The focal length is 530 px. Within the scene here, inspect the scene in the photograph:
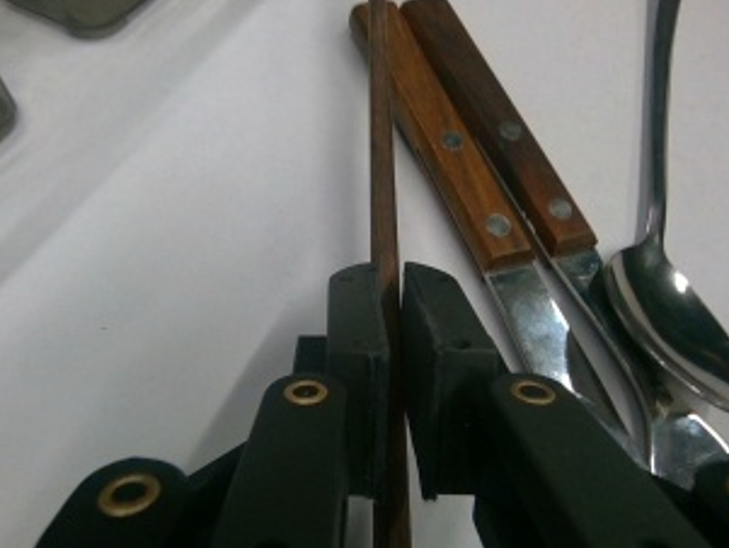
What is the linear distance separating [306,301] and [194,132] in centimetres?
6.0

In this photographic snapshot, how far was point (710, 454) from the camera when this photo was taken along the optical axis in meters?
0.11

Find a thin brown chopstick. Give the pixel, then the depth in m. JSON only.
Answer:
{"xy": [381, 139], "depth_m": 0.122}

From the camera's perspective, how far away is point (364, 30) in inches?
6.25

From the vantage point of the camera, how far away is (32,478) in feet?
0.32

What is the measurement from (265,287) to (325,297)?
0.01 metres

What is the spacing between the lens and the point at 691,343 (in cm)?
11.2

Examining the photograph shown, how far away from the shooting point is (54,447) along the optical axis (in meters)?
0.10

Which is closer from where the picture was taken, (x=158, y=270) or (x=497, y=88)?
(x=158, y=270)

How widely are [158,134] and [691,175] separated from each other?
154mm

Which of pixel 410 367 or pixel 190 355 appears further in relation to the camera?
pixel 190 355

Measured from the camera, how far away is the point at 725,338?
0.12m

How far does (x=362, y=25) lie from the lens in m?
0.16

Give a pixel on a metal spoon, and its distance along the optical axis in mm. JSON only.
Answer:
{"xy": [672, 311], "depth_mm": 116}

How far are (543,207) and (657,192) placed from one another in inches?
1.66

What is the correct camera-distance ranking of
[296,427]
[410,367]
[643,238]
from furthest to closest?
[643,238]
[410,367]
[296,427]

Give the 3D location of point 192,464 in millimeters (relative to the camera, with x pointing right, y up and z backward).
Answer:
(-34, -38, -103)

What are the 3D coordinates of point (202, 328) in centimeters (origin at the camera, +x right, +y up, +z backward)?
(-3.7, -1.2, -11.7)

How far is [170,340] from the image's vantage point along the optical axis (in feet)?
0.38
